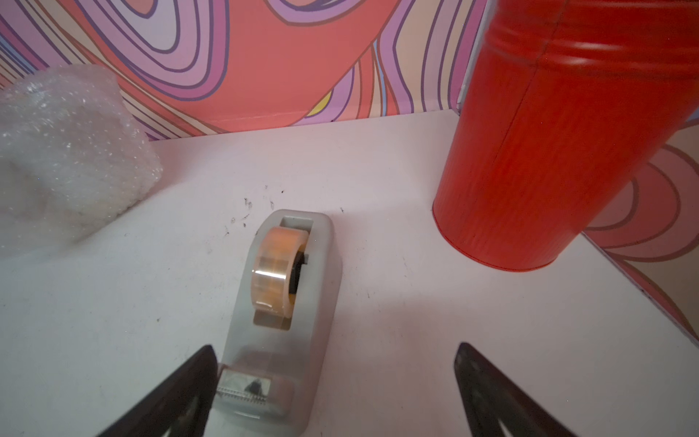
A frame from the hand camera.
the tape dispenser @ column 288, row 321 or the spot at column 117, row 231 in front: tape dispenser @ column 288, row 321
